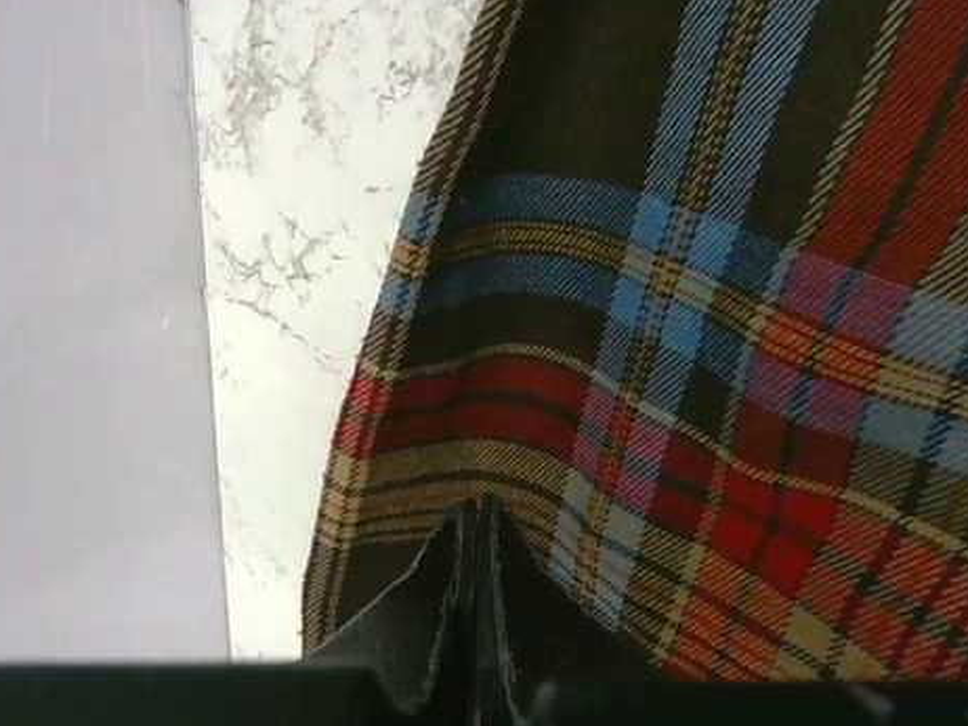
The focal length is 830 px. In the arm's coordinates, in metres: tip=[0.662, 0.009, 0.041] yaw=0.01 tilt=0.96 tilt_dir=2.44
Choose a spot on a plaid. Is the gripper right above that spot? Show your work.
Plaid: at (763, 296)
Where the gripper would land: (537, 496)
Offset right in the image ≈ 0.044 m
Offset up in the image ≈ 0.045 m
Image right, in the arm's axes = (cos(yaw), sin(yaw)) = (cos(0.01), sin(0.01)) = (1.000, 0.010)
Image up, in the arm's axes = (-sin(yaw), cos(yaw)) = (-0.010, 1.000)
Move = offset right × image right + offset up × image up = 0.044 × (1.000, 0.010) + 0.045 × (-0.010, 1.000) = (0.044, 0.045) m
New position = tip + move = (0.662, 0.009) + (0.044, 0.045) = (0.706, 0.054) m
Length of the move = √(0.044² + 0.045²) = 0.063 m
Lined up (within 0.02 m)? 0.063 ≥ 0.02, so no
